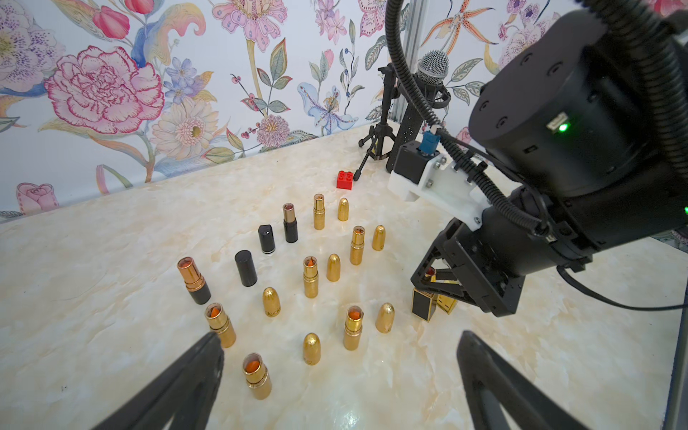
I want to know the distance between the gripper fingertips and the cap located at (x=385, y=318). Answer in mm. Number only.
200

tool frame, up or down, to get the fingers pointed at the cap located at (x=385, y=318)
down

